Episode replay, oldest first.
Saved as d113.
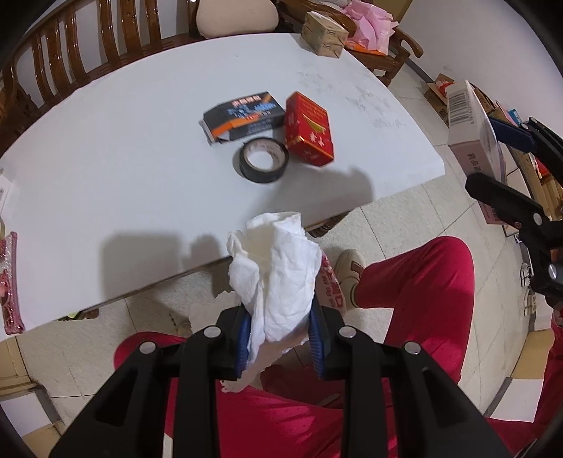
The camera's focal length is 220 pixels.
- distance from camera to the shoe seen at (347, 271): 27 inches.
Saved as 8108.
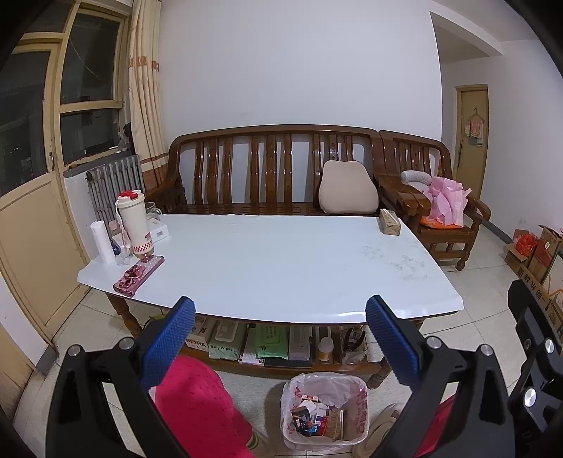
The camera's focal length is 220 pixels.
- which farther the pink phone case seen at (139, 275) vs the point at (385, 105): The point at (385, 105).
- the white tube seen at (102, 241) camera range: 19 inches.
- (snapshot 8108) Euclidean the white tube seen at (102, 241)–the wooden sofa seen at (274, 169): 50 inches.
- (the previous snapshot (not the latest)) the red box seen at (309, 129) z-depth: 8 inches.
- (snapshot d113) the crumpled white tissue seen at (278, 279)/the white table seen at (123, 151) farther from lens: The white table.
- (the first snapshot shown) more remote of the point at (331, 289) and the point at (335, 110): The point at (331, 289).
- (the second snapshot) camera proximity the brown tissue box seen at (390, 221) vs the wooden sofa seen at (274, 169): The brown tissue box.
